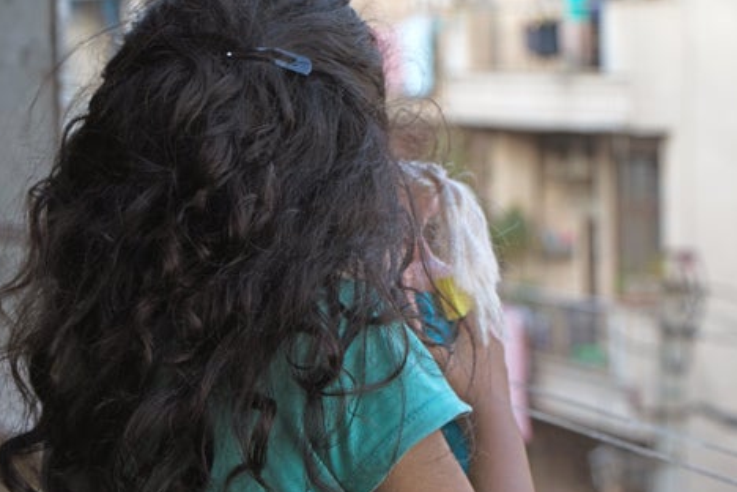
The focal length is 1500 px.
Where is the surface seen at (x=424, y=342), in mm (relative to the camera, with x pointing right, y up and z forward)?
(49, -85, 1324)

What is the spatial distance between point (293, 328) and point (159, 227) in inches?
5.6

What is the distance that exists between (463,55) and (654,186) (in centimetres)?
219

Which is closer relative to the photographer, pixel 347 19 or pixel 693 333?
pixel 347 19

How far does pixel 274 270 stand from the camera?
1222mm

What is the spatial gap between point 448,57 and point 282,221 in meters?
12.7

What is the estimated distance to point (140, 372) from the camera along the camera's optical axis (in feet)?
4.10

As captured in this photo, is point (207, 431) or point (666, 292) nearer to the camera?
point (207, 431)

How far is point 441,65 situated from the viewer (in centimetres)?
1382

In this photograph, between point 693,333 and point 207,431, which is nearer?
point 207,431

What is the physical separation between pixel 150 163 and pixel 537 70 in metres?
11.9

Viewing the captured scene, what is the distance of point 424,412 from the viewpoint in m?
1.19

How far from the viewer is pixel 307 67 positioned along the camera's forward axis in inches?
50.2

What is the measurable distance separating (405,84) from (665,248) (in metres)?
11.0

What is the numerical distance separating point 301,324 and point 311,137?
0.16 meters

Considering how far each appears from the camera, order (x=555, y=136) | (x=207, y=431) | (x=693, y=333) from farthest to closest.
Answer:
1. (x=555, y=136)
2. (x=693, y=333)
3. (x=207, y=431)

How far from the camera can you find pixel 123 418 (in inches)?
49.8

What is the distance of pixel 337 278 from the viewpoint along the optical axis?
1.24m

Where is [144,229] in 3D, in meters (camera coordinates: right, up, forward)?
(-0.19, 0.01, 1.25)

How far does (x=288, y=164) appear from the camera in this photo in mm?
1249

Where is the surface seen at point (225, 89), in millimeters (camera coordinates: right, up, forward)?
(-119, 131, 1256)

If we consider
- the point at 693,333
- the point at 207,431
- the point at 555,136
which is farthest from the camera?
the point at 555,136

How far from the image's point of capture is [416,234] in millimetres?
1352
